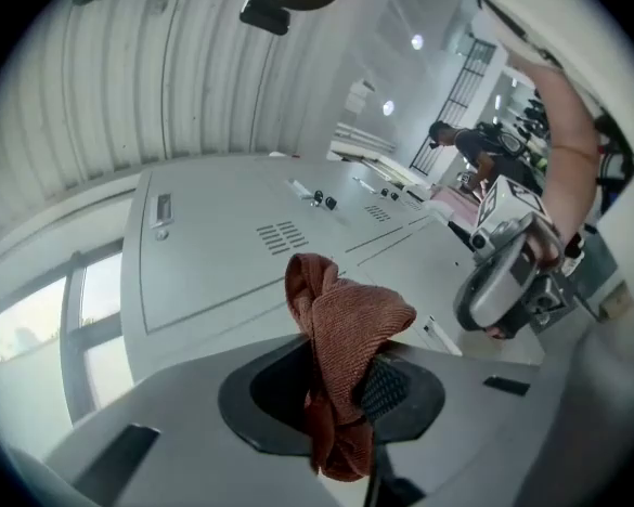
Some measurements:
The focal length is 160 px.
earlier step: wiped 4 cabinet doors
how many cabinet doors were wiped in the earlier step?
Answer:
4 cabinet doors
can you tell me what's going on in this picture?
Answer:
a wide-angle view from a gripper with a reddish-brown cloth in front of light grey metal cabinets, with a person in dark clothes in the background.
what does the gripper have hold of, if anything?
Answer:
a reddish-brown cloth
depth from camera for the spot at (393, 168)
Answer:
4.920 m.
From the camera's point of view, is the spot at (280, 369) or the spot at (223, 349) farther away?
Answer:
The spot at (223, 349).
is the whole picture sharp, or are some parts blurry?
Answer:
some parts are blurry, especially near the edges
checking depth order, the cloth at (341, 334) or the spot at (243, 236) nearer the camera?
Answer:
The cloth at (341, 334).
